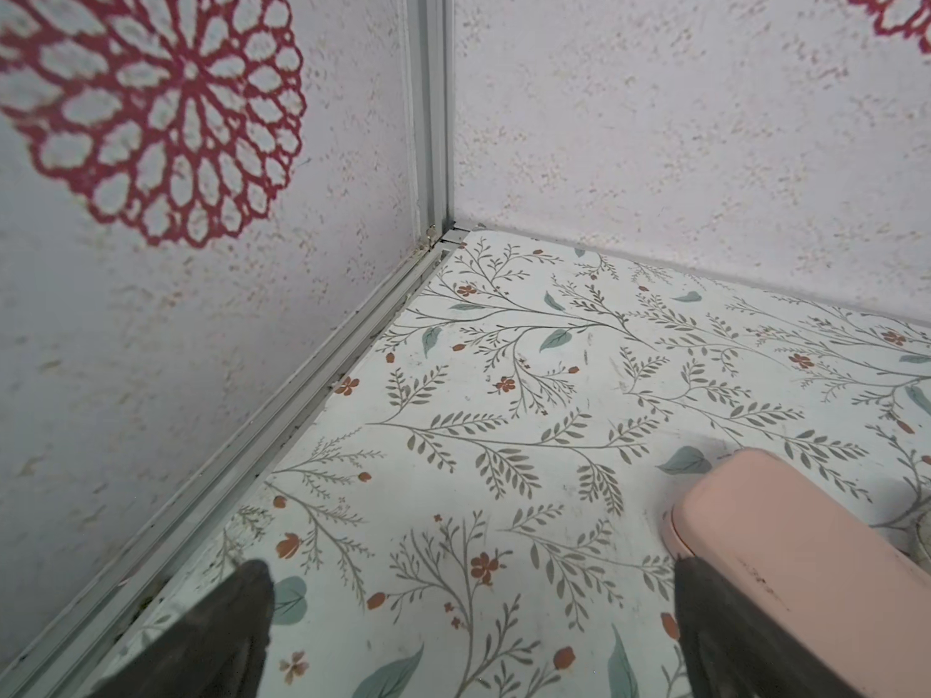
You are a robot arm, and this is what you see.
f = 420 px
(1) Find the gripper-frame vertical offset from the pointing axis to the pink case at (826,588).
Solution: Down by 2.7 inches
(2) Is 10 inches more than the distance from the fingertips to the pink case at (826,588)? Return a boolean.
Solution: True
